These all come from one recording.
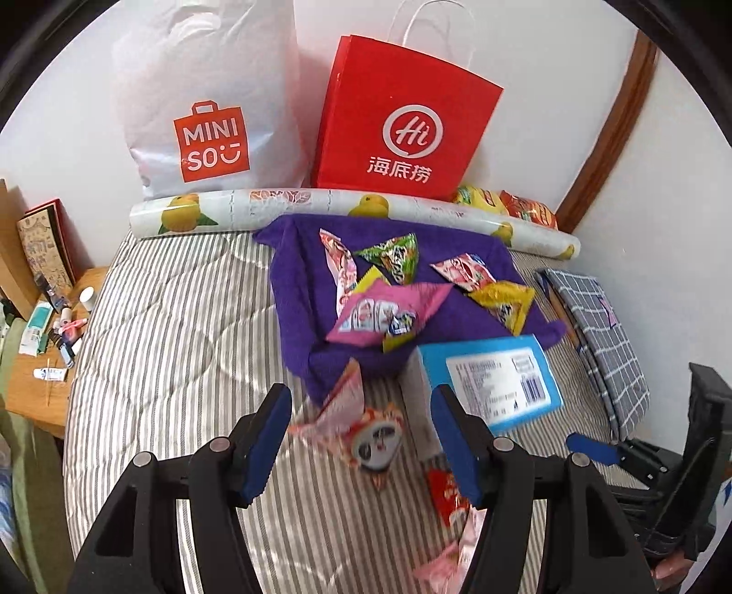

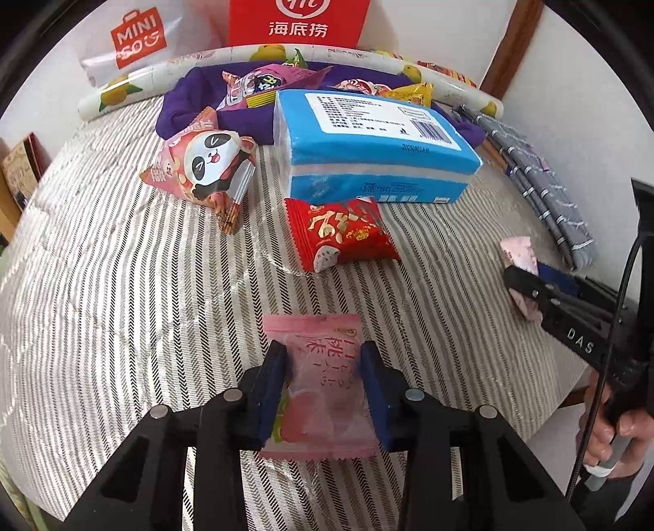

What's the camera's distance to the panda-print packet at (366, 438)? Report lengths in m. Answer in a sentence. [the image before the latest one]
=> Measured from the camera, the panda-print packet at (366, 438) is 0.186 meters away.
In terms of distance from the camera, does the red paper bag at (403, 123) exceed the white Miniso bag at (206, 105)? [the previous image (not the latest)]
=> yes
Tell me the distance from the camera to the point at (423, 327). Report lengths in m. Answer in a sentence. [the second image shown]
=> The image puts the point at (423, 327) at a depth of 0.153 meters.
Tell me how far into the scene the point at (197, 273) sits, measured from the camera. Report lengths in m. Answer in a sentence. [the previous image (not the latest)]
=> In camera coordinates, the point at (197, 273) has a depth of 0.288 meters.
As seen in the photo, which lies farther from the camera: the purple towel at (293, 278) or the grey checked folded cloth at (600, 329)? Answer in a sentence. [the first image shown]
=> Looking at the purple towel at (293, 278) and the grey checked folded cloth at (600, 329), the one further back is the grey checked folded cloth.
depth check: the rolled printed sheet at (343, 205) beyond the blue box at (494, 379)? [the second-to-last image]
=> yes
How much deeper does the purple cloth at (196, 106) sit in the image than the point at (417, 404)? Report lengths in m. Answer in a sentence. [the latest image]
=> Depth-wise, the purple cloth at (196, 106) exceeds the point at (417, 404) by 0.128 meters.
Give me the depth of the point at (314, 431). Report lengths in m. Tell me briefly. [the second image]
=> The depth at the point at (314, 431) is 0.096 meters.
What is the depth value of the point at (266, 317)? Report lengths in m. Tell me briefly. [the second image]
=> The point at (266, 317) sits 0.117 meters from the camera.
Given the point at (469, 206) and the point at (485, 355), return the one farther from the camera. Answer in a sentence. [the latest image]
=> Of the pair the point at (469, 206) and the point at (485, 355), the one farther out is the point at (469, 206).
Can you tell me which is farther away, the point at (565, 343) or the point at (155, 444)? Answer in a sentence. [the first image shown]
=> Comparing how far the point at (565, 343) and the point at (155, 444) are from the camera, the farther is the point at (565, 343).
